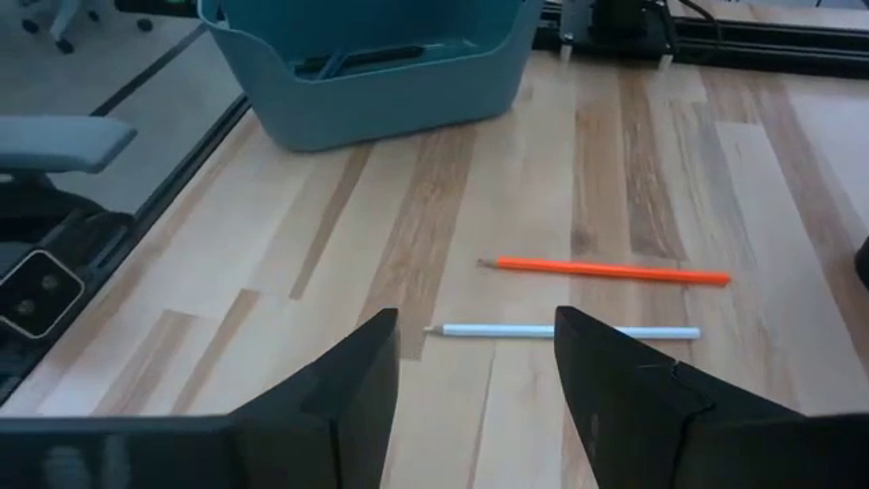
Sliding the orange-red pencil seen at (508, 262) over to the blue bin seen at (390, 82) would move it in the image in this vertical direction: up.
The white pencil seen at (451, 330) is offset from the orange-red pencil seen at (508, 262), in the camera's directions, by 4 cm to the left, 4 cm down and 3 cm back.
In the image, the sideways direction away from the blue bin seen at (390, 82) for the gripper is right.
